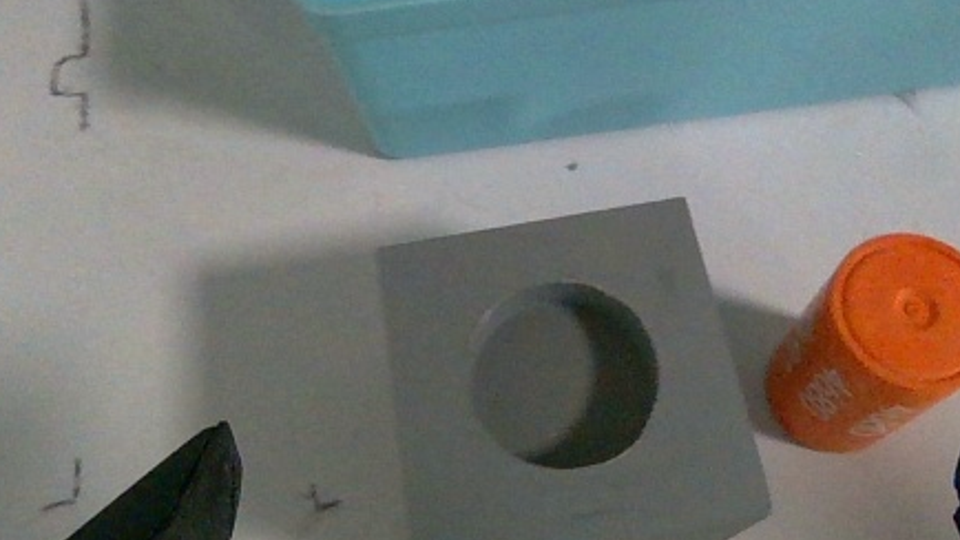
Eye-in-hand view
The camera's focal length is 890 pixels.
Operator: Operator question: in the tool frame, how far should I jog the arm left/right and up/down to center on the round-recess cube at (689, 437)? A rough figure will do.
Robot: right 39 millimeters; down 84 millimeters
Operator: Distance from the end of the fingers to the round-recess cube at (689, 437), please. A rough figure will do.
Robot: 131 millimeters
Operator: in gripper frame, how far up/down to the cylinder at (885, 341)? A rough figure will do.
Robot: down 67 millimeters
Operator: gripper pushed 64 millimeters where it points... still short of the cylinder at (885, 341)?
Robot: yes
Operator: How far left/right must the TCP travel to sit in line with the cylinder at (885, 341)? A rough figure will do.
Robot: right 93 millimeters
